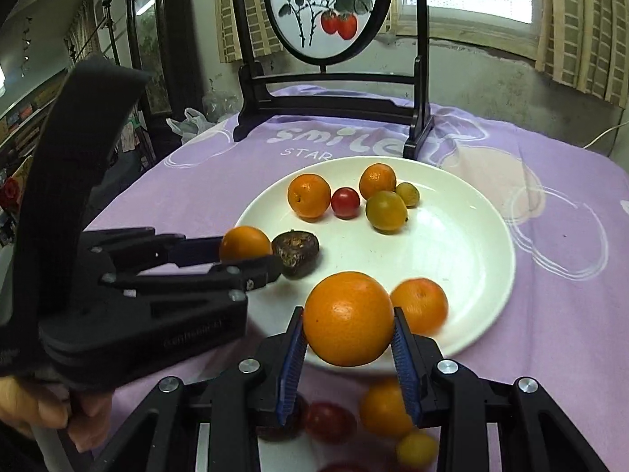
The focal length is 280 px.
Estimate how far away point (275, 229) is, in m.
0.280
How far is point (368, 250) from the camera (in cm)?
25.5
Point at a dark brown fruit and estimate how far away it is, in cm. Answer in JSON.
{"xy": [297, 248], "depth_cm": 22.8}
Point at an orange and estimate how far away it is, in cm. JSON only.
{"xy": [348, 318], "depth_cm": 9.3}
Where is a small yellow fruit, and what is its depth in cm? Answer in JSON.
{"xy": [406, 191], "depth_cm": 28.1}
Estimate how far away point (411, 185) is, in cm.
28.5
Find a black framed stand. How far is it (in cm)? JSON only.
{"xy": [262, 106], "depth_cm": 49.8}
